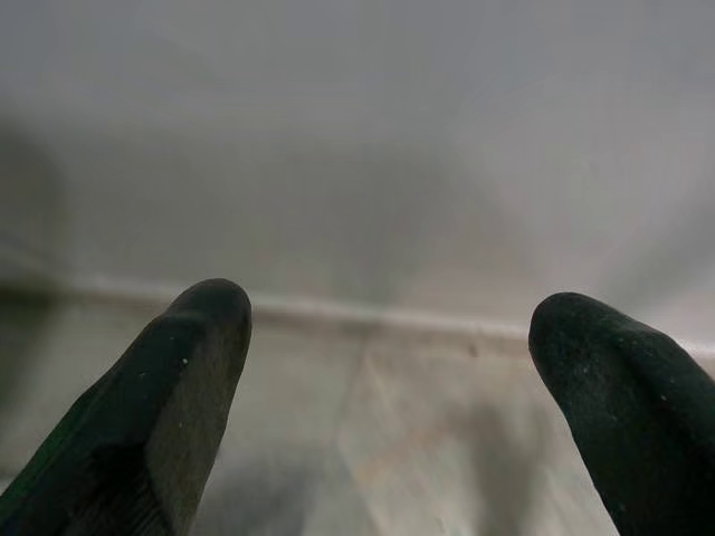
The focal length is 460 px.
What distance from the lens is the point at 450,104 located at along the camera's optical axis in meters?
0.331

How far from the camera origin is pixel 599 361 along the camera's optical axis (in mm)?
77

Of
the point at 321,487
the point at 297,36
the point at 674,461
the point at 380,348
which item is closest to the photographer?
the point at 674,461

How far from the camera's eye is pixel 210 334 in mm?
78

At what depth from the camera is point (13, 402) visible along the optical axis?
0.779 metres

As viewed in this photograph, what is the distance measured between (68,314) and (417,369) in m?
0.635

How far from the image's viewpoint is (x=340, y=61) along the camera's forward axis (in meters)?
0.310

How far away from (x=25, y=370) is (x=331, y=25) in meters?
0.835

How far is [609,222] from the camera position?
436 millimetres

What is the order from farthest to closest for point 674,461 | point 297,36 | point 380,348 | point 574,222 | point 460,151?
1. point 380,348
2. point 574,222
3. point 460,151
4. point 297,36
5. point 674,461

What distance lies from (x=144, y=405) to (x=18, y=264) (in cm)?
89.5

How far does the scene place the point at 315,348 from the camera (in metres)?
0.768

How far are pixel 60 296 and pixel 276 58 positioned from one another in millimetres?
724

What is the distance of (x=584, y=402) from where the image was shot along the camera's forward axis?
81 millimetres

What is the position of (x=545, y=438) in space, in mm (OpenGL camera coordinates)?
(278, -255, -686)

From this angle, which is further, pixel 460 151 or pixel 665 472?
pixel 460 151

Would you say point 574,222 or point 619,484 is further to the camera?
point 574,222

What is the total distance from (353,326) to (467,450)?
0.256m

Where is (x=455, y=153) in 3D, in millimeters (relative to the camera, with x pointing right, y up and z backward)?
(77, 97, -375)

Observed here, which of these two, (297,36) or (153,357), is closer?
(153,357)

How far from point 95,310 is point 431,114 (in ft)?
2.453

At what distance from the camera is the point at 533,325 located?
0.338 feet

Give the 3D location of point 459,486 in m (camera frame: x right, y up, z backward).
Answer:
(0.140, -0.312, -0.653)
